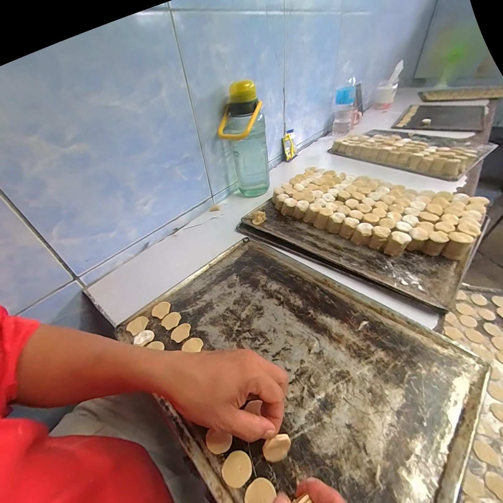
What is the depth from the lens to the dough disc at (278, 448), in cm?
25.5
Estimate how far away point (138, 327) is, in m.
0.400
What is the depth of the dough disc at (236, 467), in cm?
25.5
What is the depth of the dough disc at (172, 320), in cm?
40.7
